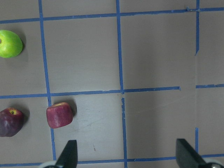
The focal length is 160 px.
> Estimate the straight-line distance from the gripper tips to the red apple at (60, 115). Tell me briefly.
roughly 0.351 meters
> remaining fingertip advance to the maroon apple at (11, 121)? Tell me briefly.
0.308 meters.
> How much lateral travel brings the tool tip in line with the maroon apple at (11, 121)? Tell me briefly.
Just about 0.315 meters left.
